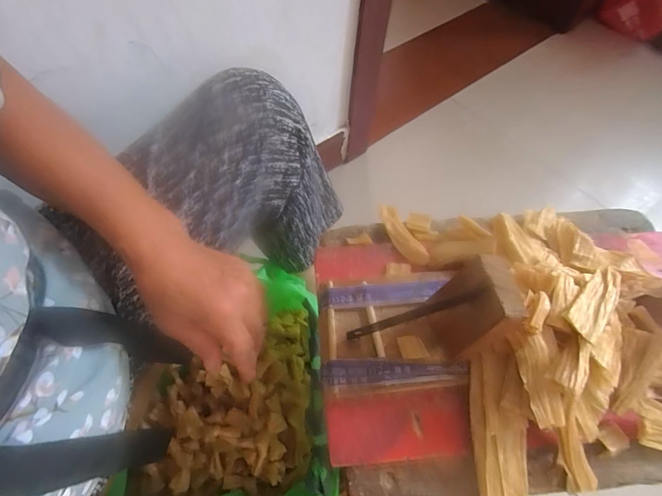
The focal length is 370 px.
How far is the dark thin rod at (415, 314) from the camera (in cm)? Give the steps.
Edges: (346, 335), (485, 289)
Physical size: about 9.9 cm
Size in the image = sqrt((485 - 346)^2 + (335 - 289)^2) = 146 px
Distance from the camera = focal length * physical size / size in the image = 370 * 9.9 / 146 = 25.1 cm
